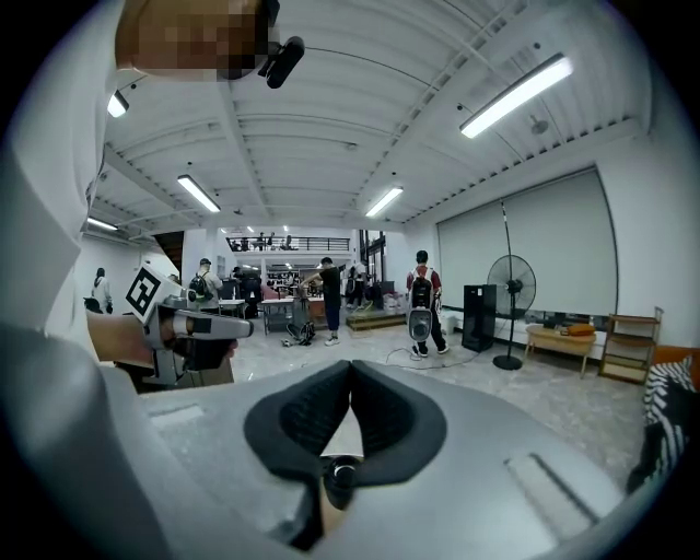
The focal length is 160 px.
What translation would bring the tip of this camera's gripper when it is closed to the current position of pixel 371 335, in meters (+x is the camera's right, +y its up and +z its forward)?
(0.519, -1.258, 3.432)

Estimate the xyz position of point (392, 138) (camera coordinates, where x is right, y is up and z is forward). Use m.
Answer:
(0.569, 1.801, 1.732)

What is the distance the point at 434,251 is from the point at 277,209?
418.6 centimetres

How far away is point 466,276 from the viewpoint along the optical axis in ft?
10.720

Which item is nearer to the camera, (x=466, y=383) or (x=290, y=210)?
(x=466, y=383)

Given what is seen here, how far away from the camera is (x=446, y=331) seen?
123.33 inches

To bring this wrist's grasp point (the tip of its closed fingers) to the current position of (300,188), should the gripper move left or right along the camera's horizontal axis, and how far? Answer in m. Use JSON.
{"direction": "left", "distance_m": 0.937}

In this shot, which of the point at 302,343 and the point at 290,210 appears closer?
the point at 302,343

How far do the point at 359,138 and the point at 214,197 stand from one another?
3.064 metres

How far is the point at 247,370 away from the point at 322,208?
3476 millimetres

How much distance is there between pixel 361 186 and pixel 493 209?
2.673m

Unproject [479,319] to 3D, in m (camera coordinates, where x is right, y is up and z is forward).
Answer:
(2.056, -0.679, 2.136)

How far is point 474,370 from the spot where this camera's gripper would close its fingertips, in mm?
2535

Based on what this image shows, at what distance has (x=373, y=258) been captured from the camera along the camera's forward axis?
243.56 inches

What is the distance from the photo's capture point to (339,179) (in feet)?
8.978

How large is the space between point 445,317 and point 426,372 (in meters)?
1.750

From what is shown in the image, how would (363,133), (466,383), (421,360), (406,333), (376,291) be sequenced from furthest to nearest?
(376,291)
(406,333)
(421,360)
(363,133)
(466,383)

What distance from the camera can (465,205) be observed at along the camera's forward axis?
9.719 ft

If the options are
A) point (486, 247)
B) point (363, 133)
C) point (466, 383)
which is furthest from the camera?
point (486, 247)

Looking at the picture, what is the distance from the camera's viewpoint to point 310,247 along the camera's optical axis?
586.6 centimetres

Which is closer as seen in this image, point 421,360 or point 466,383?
point 466,383

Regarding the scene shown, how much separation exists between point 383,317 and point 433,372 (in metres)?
2.517

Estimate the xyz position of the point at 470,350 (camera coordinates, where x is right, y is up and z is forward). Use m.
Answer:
(2.027, -1.225, 2.222)

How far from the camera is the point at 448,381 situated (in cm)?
155.7

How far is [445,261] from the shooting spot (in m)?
3.854

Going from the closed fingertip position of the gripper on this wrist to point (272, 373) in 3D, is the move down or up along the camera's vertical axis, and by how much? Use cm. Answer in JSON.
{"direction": "down", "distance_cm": 123.8}

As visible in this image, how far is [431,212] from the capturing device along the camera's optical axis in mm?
3966
